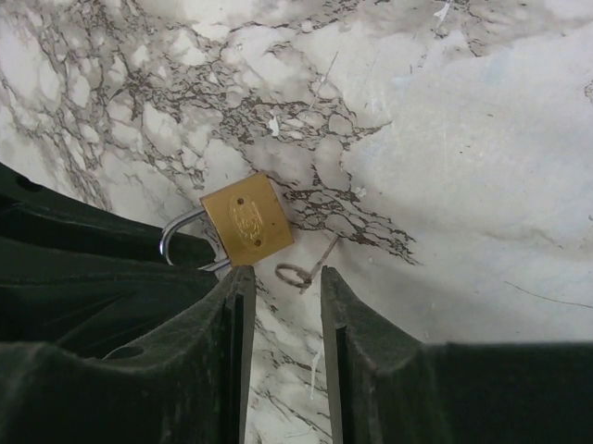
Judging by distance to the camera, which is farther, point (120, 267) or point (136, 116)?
point (136, 116)

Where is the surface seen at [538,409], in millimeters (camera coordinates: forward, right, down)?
(31, 19, 15)

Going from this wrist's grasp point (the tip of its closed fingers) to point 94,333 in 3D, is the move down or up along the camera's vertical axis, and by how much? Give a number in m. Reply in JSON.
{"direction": "down", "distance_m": 0.025}

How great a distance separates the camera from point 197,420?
6.8cm

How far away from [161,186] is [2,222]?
102mm

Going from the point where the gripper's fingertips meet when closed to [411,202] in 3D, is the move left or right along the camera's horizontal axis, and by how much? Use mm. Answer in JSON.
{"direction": "right", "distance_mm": 50}

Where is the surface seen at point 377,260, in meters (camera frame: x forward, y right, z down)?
(0.171, 0.035, 0.016)

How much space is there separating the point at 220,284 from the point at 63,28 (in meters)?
0.270

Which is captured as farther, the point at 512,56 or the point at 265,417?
the point at 265,417

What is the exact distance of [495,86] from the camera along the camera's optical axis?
0.466ft

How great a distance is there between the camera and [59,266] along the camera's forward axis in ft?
0.459

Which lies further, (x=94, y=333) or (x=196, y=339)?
(x=94, y=333)

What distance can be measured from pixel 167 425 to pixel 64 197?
0.137 meters

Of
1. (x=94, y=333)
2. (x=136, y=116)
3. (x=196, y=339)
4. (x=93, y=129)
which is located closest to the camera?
(x=196, y=339)

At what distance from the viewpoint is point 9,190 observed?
149 millimetres

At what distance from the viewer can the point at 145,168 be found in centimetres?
25.0

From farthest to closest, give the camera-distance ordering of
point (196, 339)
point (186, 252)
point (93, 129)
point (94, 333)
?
point (93, 129) → point (186, 252) → point (94, 333) → point (196, 339)

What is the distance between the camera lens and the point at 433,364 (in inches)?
1.30

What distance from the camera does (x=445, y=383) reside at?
1.26 inches

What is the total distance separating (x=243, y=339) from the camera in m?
0.117

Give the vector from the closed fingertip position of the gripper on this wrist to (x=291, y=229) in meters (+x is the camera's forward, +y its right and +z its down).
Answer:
(0.045, 0.001, -0.016)

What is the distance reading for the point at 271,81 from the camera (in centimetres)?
19.4

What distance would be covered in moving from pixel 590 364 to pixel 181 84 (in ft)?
0.762

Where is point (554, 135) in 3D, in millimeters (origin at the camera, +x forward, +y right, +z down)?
(133, 87, -29)

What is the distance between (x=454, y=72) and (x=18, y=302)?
0.588 feet

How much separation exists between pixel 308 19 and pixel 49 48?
0.228 m

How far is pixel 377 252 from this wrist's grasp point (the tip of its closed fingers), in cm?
4.4
